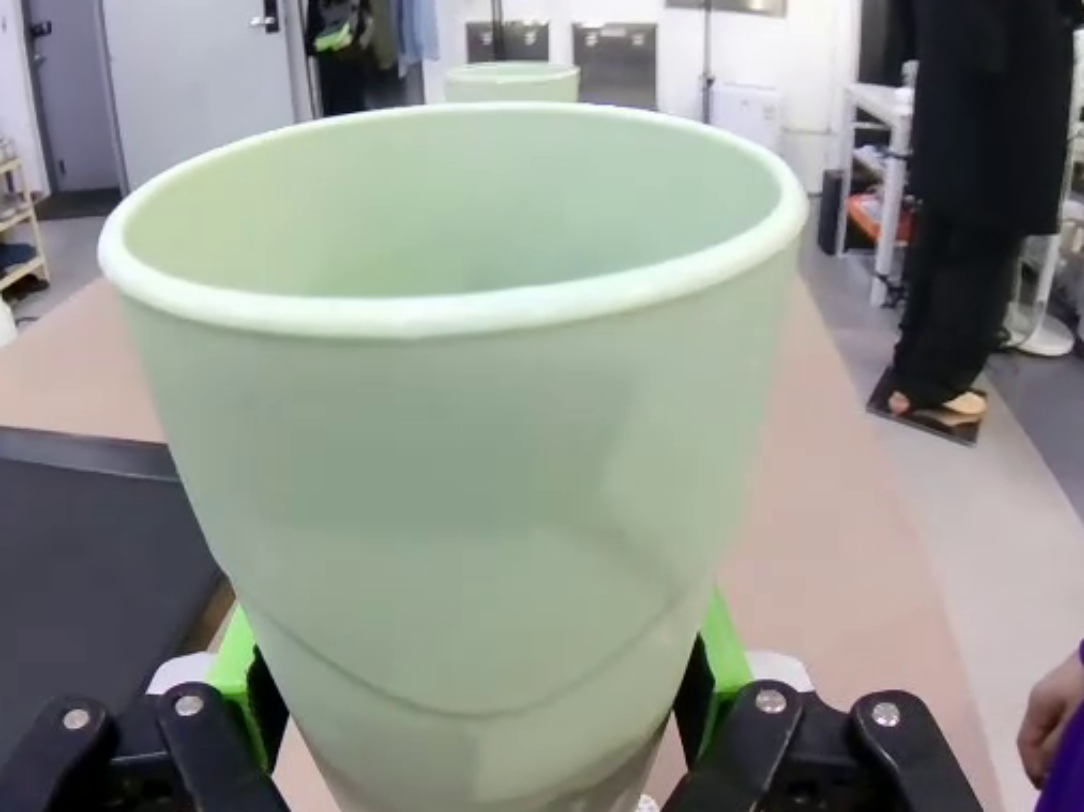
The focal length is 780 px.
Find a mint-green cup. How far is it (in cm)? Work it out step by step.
Location: (498, 80)
Edges: (446, 81), (579, 81)
Apparent size = 579 − 446 = 133 px
Actual size ≈ 8.1 cm
Depth = focal length × actual size ÷ apparent size = 780 × 8.1 ÷ 133 = 47.5 cm
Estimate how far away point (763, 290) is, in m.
0.066
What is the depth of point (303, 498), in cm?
6.7
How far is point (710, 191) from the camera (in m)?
0.099
